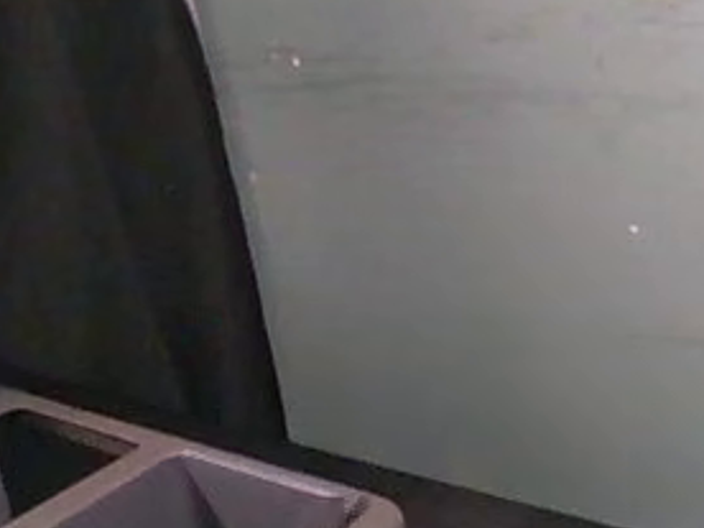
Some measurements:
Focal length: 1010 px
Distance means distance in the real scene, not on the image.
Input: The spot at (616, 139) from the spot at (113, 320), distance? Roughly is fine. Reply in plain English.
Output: The distance separating the spot at (616, 139) and the spot at (113, 320) is roughly 0.54 m.
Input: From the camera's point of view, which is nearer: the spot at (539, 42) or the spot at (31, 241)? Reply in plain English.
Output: For the spot at (539, 42) versus the spot at (31, 241), closer to the camera is the spot at (539, 42).
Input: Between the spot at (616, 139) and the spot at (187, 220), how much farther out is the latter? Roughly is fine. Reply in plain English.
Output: The camera's distance to the spot at (187, 220) is greater than its distance to the spot at (616, 139) by 0.26 m.
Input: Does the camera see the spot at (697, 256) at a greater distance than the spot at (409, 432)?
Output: No.
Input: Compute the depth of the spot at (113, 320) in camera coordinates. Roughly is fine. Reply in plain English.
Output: The distance from the camera to the spot at (113, 320) is 1.03 m.
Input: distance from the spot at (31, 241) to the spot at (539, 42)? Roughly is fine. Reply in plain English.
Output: The 3D distance between the spot at (31, 241) and the spot at (539, 42) comes to 0.51 m.
